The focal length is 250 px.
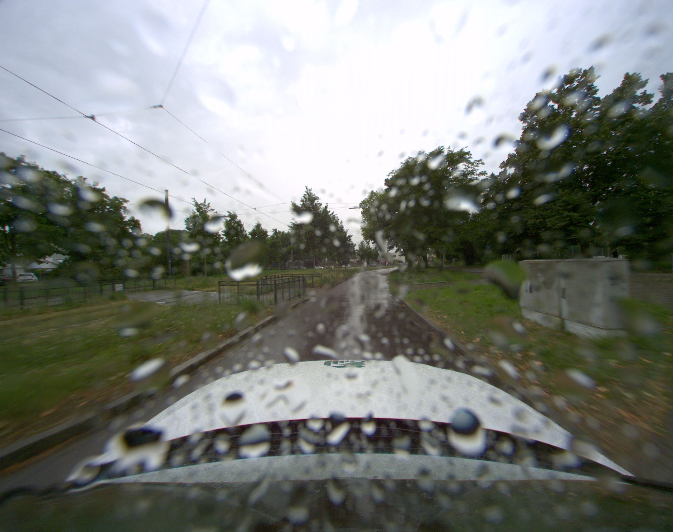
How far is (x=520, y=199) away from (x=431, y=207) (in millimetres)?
6569

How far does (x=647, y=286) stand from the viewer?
8485 mm

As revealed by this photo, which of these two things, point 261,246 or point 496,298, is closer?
point 496,298

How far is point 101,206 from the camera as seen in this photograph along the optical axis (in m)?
23.2

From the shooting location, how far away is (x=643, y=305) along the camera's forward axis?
5.70 meters

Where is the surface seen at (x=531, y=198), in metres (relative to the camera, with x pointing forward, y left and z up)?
(20.36, -15.40, 5.29)

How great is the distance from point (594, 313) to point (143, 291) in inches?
824

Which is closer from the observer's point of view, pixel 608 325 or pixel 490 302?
pixel 608 325

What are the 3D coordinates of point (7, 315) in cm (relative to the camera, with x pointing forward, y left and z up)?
(833, 1105, -166)

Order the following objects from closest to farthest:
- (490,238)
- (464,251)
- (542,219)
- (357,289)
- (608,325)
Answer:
(608,325), (357,289), (542,219), (490,238), (464,251)

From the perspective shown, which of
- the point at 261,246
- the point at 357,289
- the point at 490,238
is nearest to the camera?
the point at 357,289

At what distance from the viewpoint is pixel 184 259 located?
34590 millimetres

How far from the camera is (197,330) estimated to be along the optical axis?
17.3ft

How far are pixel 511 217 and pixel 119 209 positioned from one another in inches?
1413

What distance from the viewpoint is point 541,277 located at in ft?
17.3

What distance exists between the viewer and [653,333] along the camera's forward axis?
13.0 feet

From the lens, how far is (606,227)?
52.2 feet

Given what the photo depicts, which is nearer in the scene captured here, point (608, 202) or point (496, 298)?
point (496, 298)

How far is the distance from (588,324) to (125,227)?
3447 centimetres

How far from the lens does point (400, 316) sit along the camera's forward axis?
293 inches

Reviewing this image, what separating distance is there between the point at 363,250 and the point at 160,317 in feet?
177

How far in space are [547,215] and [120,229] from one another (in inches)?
1473

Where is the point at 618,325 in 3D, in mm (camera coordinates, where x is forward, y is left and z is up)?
(3994, -4391, -960)
